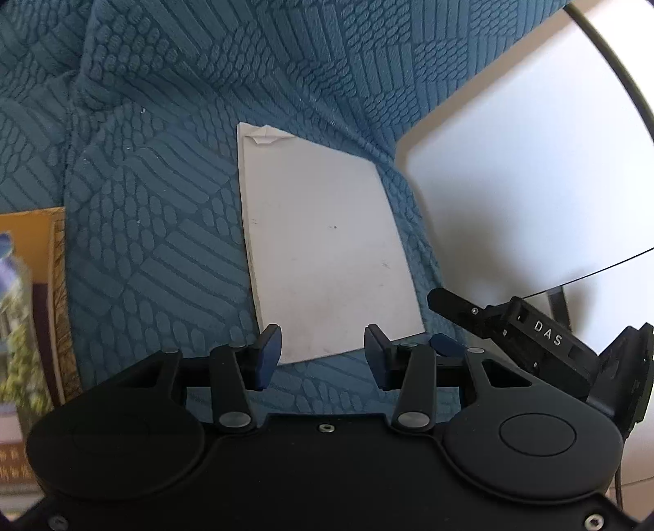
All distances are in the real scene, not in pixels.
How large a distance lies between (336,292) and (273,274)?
0.172 feet

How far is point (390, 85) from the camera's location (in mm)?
274

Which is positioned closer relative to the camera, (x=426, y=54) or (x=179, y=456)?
(x=179, y=456)

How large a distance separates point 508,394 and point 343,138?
11.73 inches

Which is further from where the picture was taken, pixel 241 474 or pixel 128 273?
pixel 128 273

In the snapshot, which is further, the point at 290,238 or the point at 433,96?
the point at 433,96

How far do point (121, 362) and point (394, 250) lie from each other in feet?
0.808

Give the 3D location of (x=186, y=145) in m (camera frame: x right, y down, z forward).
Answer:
(-0.098, -0.080, 0.189)

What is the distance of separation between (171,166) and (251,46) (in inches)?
4.39

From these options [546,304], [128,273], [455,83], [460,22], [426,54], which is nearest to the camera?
[128,273]

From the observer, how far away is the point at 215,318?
0.165m

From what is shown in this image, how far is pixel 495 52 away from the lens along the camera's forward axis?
9.34 inches

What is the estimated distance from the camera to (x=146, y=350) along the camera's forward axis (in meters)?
0.134

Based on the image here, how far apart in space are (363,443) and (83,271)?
0.157 m

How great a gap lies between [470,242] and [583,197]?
7.44 inches

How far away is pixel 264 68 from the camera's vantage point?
0.706ft

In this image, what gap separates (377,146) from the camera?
0.362 m

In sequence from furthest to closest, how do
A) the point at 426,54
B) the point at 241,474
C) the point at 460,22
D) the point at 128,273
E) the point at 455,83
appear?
1. the point at 455,83
2. the point at 426,54
3. the point at 460,22
4. the point at 128,273
5. the point at 241,474

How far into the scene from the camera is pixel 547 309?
1.100ft

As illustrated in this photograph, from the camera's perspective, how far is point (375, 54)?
0.231 meters

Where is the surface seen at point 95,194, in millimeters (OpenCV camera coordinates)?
(-137, -38, 139)

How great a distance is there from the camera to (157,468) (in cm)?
4.0

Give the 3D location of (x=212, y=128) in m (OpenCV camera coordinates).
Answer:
(-0.087, -0.100, 0.207)
